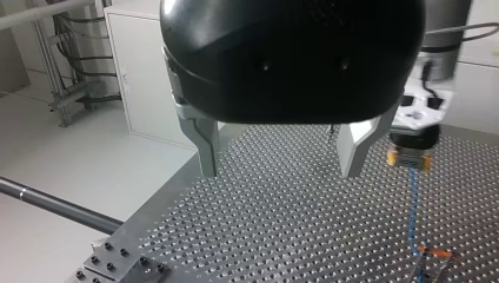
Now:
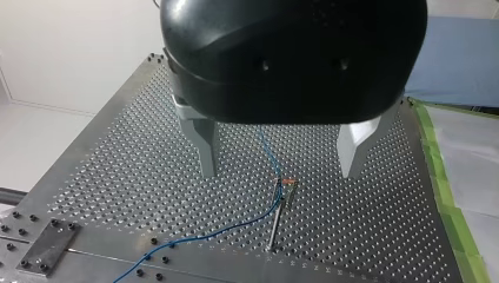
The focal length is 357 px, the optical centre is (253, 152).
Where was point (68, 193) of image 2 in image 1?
[163, 229]
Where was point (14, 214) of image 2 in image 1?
[106, 245]
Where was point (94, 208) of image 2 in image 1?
[187, 249]
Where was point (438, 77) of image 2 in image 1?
out of view
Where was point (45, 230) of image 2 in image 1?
[132, 268]
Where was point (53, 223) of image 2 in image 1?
[142, 261]
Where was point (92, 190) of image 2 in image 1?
[187, 228]
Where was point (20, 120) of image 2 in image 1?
[136, 150]
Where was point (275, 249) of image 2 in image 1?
out of view
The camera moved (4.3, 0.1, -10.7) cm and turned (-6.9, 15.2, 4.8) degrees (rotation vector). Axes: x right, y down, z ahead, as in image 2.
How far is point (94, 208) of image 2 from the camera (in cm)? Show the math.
Same point in image 1: (187, 249)
Lens distortion: small
With the camera's turn undone = (187, 249) rotated by (6.9, -15.2, -4.8) degrees = (92, 220)
Parallax in y = 220 - 208 = 12 px
Pixels from centre = 220 - 152 = 68 px
Depth = (focal length · move down - pixels from centre · move ahead) / parallax = (357 · 0.1 - 68 · (-10.7)) / 12 = (35.7 - (-727.6)) / 12 = 763.3 / 12 = 63.6 cm
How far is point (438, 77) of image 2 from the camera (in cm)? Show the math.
Same point in image 1: out of view, so can't triangulate
Depth by eye ≈ 116.7 cm
